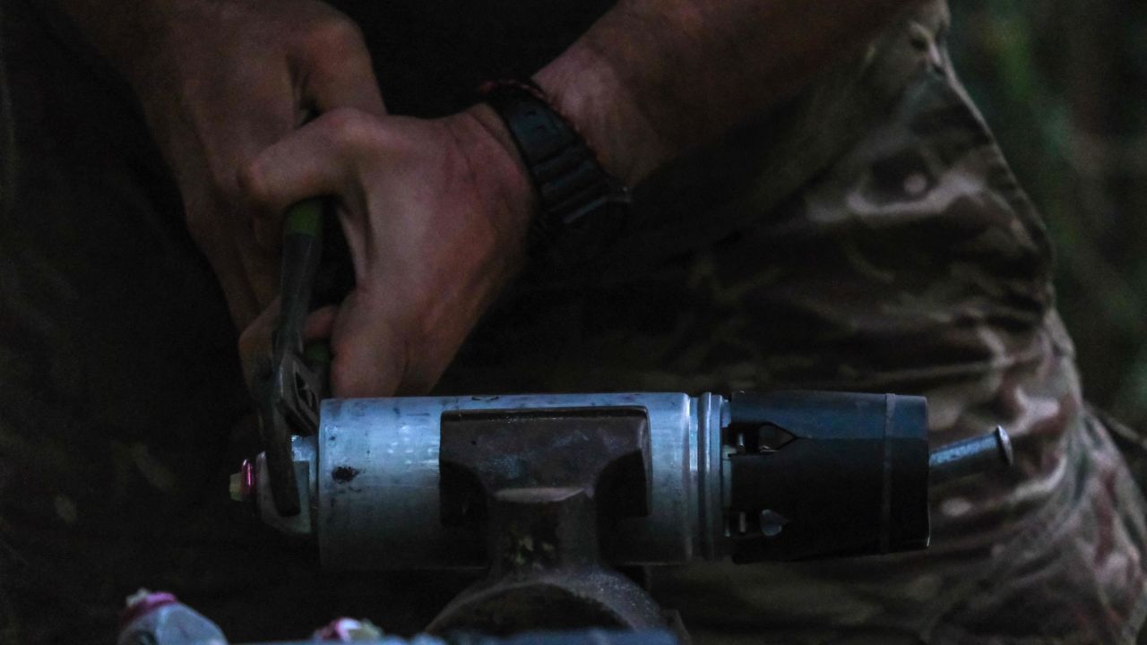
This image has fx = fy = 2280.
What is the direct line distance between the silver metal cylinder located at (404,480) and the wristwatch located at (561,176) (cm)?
Roughly 17.8 centimeters
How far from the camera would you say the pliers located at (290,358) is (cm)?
Roughly 75.2 centimeters
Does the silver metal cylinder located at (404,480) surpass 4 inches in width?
No
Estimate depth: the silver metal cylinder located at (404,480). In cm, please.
Roughly 71.6 centimeters
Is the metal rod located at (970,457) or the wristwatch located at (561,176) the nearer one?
The metal rod
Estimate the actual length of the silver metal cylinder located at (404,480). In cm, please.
Roughly 14.6 centimeters
